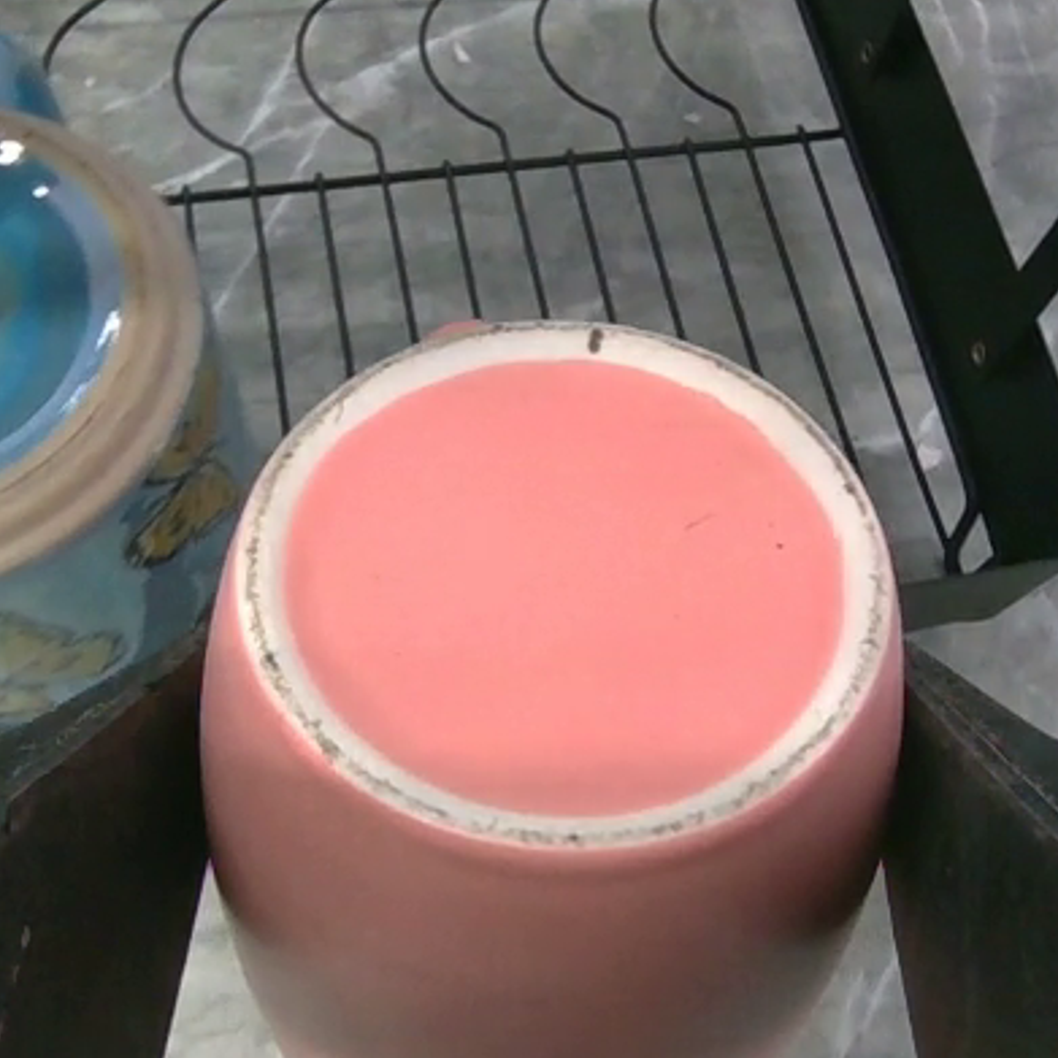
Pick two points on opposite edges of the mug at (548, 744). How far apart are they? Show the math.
Real span ~ 6.5 cm
Endpoints: (204, 744), (896, 744)
Span in pixels = 896 - 204 = 692 px
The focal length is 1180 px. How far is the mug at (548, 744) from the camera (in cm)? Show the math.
Distance from the camera = focal length * real span / span in pixels = 1180 * 6.5 / 692 = 11.1 cm
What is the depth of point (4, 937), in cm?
8.9
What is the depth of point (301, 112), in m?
0.357
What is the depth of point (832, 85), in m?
0.353
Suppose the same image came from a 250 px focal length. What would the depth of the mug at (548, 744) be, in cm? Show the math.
Distance from the camera = focal length * real span / span in pixels = 250 * 6.5 / 692 = 2.3 cm
